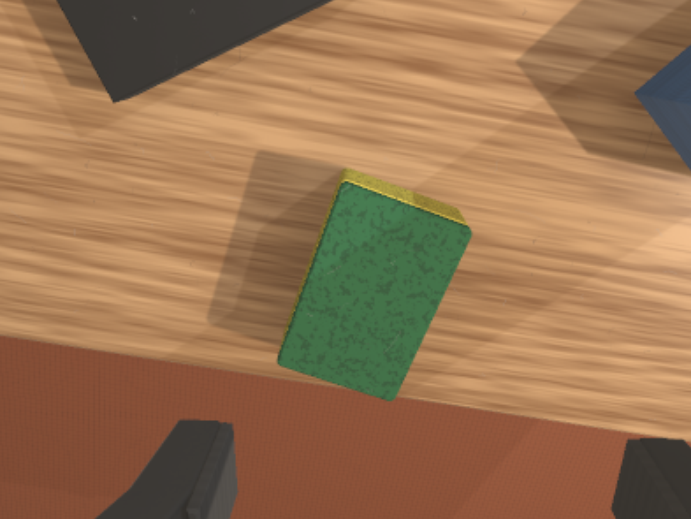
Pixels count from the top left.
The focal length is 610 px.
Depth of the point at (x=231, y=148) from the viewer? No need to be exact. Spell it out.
Eleven inches.

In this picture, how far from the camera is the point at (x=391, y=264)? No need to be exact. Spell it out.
Ten inches.

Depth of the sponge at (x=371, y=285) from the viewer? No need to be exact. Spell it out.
Ten inches.

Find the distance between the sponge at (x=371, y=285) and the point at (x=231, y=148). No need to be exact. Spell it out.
Three inches.

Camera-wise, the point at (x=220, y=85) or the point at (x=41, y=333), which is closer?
The point at (x=220, y=85).

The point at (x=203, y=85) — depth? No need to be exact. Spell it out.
Ten inches.

